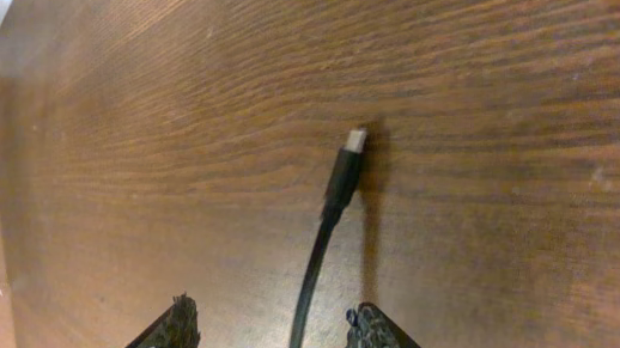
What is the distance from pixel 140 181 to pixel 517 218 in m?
0.229

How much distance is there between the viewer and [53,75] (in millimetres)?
379

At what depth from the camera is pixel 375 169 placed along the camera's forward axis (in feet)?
0.439

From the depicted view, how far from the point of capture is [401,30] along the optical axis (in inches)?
4.87

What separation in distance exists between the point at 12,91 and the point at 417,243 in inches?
24.51

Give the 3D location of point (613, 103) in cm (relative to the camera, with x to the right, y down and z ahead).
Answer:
(6.7, -1.6, 9.2)

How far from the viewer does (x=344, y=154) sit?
136mm

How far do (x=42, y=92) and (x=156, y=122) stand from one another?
0.277 m

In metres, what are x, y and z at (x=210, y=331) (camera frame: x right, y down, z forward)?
(-0.056, 0.089, 0.214)

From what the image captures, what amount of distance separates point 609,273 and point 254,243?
129mm

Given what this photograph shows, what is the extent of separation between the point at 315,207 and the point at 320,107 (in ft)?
0.128

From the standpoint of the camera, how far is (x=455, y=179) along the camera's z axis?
116 millimetres

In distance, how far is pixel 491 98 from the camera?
0.355 ft

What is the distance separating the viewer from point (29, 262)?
0.547m

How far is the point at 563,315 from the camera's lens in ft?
0.332

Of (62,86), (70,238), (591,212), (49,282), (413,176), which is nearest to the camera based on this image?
(591,212)

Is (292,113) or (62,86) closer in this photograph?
(292,113)

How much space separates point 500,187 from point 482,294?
0.103 feet

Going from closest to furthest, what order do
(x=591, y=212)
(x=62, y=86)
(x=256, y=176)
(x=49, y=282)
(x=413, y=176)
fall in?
(x=591, y=212)
(x=413, y=176)
(x=256, y=176)
(x=62, y=86)
(x=49, y=282)

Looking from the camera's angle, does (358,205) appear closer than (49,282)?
Yes

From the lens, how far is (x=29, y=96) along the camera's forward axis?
458 mm

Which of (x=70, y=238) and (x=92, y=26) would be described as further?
(x=70, y=238)

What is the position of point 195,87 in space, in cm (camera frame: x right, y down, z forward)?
(-6.1, -4.6, 20.3)
